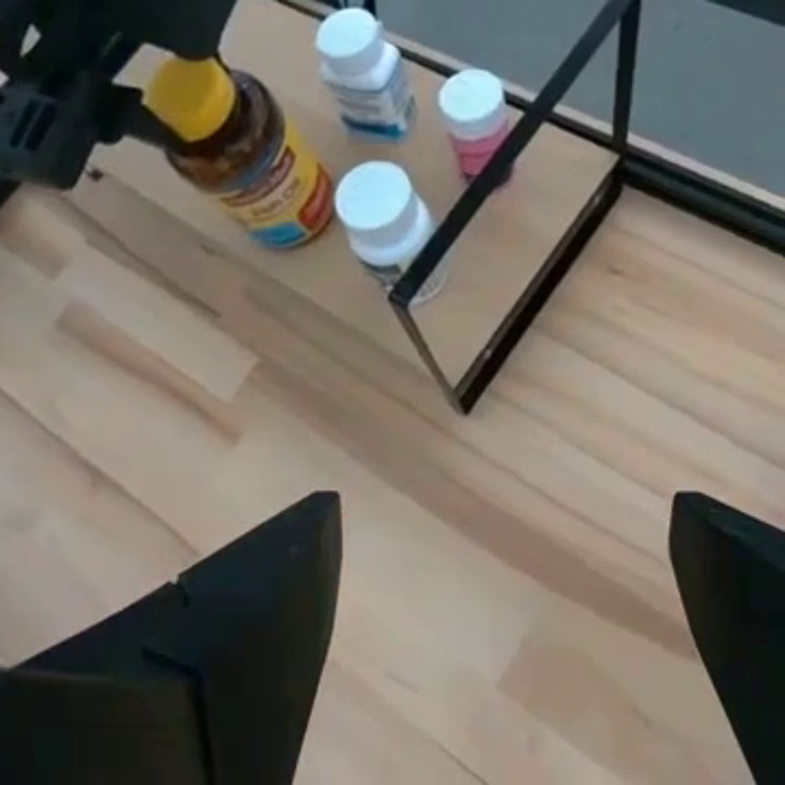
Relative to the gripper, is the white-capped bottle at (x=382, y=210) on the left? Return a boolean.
True

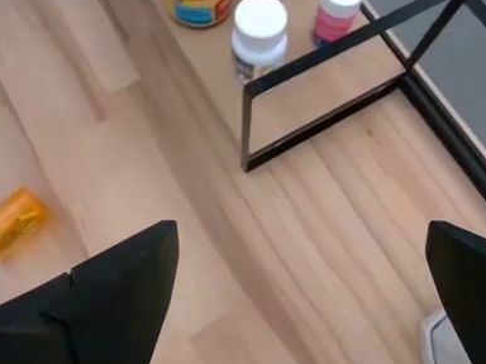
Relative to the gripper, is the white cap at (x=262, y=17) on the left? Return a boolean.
True

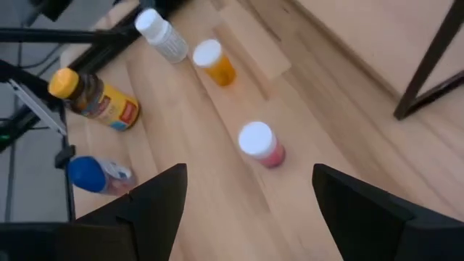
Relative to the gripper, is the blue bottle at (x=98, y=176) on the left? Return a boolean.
True

